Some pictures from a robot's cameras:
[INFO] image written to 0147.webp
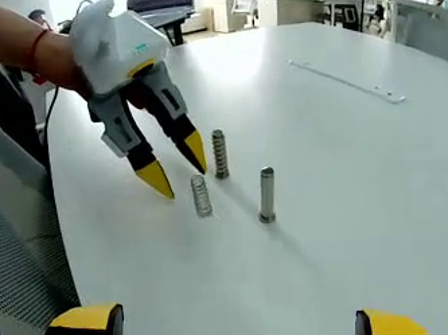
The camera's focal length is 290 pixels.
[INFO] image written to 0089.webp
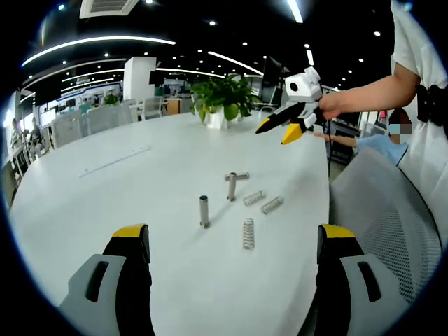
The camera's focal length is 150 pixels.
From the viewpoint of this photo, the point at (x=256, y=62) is 502.1 centimetres away.
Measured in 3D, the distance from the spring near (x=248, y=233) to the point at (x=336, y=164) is 289.6 centimetres.
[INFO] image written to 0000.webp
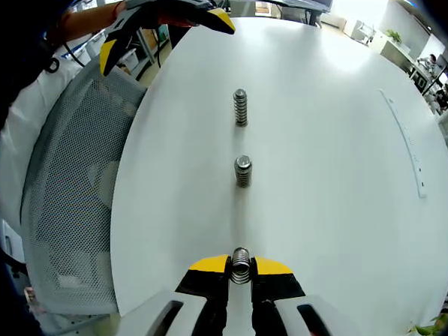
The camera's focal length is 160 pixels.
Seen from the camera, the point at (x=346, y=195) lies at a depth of 15.9 centimetres.
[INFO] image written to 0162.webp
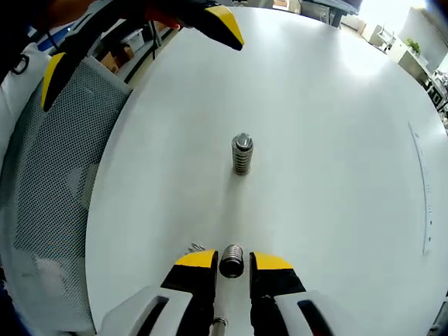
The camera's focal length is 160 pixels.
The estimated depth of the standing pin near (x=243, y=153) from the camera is 11.5 centimetres.
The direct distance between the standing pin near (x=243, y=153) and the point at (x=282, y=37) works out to 33.2 centimetres.
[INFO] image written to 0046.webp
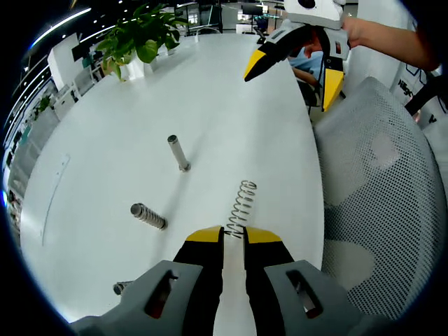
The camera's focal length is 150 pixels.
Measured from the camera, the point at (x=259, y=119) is 25.8 centimetres away.
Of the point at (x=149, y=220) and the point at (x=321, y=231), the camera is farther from the point at (x=321, y=231).
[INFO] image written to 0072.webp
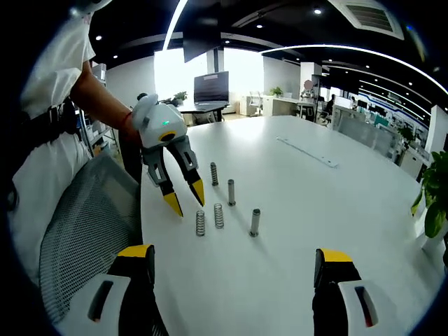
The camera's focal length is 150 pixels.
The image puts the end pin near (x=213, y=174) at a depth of 34.8 centimetres.
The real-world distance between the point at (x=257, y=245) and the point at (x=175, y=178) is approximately 28.3 centimetres.
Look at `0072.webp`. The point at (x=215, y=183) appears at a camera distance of 36.3 centimetres.
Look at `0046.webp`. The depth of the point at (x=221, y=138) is 23.1 centimetres.
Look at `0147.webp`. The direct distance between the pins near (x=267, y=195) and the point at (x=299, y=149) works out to 13.3 centimetres.
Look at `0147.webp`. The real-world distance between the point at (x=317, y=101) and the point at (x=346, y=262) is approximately 32.8 centimetres.
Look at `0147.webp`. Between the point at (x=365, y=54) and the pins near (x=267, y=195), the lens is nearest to the pins near (x=267, y=195).
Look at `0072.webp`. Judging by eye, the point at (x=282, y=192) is 33.4 centimetres from the camera.
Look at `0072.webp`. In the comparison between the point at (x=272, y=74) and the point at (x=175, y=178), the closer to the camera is the point at (x=175, y=178).
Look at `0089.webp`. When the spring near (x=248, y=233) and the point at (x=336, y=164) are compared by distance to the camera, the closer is the spring near (x=248, y=233).
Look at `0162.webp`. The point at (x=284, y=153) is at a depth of 16.8 centimetres.
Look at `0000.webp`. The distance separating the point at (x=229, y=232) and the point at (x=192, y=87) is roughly 24.4 centimetres.
